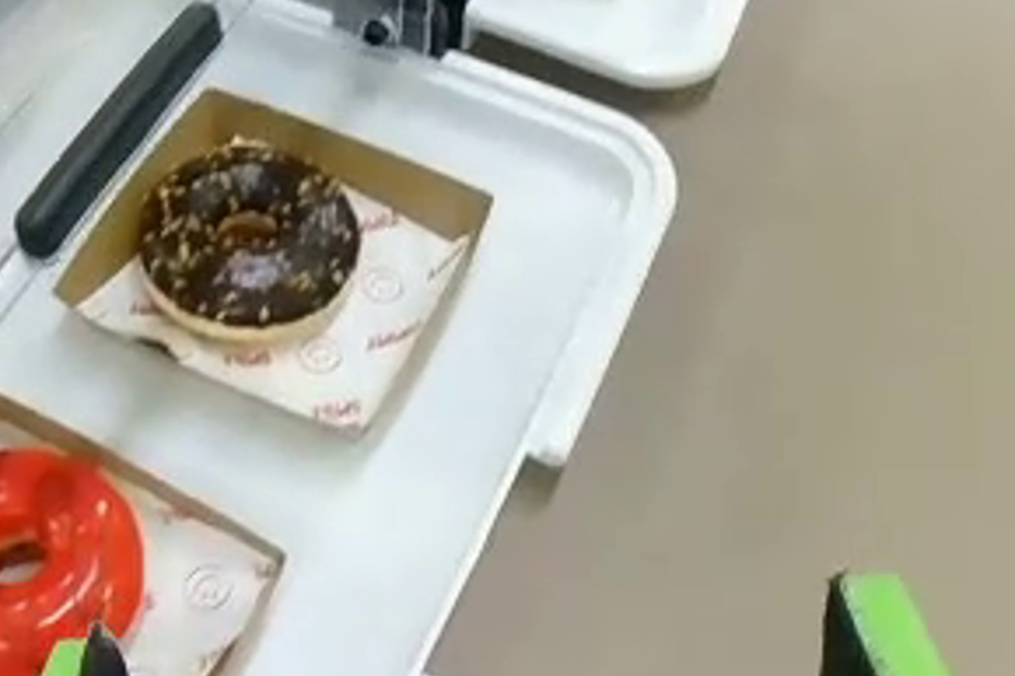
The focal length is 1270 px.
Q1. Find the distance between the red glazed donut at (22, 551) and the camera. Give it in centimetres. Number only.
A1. 44.5

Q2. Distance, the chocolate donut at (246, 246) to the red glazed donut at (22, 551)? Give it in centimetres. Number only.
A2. 15.4

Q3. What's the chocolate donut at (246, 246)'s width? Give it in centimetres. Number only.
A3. 9.1

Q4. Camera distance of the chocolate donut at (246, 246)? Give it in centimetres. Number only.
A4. 51.8

